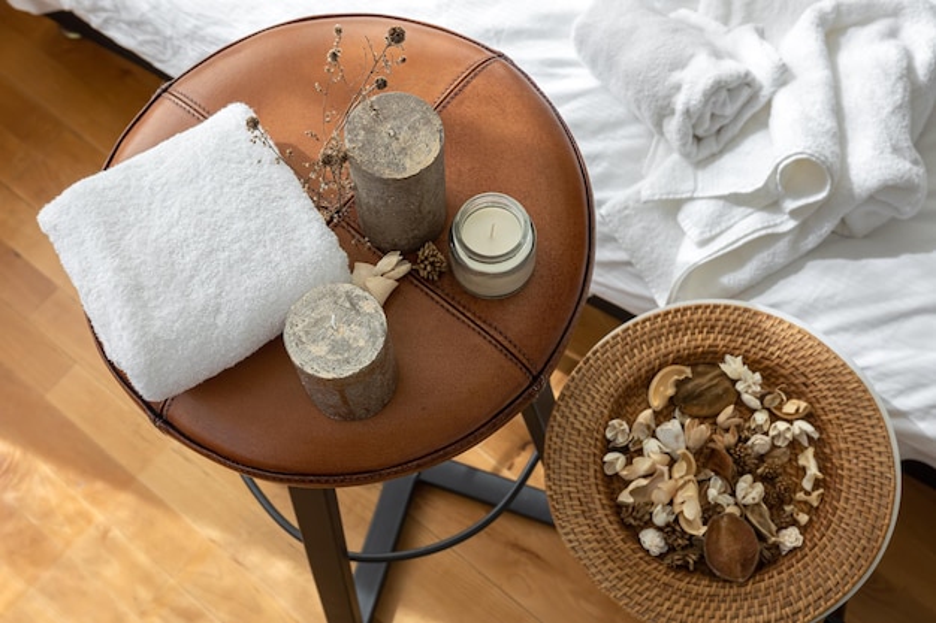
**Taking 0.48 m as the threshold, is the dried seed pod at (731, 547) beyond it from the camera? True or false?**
true

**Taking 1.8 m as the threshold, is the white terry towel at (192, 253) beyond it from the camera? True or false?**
false

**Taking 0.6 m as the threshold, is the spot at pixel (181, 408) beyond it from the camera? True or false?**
true

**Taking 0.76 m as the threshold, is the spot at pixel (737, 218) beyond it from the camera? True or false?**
true

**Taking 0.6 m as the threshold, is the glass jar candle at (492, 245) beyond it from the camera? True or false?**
true

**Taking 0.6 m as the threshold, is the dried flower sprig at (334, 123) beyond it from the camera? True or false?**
true

